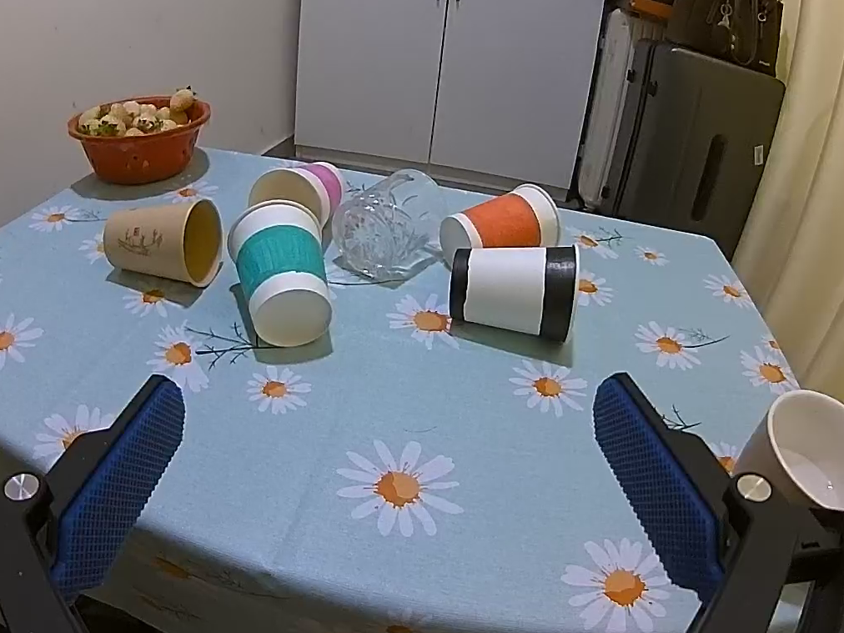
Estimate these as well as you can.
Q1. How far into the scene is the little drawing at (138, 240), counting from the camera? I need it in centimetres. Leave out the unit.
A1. 37.0

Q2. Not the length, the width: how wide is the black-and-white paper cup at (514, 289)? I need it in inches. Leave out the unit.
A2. 2.3

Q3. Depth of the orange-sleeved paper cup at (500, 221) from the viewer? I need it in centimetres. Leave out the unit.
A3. 43.0

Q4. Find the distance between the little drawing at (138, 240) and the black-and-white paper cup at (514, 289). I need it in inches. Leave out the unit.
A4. 11.3

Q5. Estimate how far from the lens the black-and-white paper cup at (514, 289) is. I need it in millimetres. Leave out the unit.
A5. 350

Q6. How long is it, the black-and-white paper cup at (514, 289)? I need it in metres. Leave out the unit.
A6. 0.090

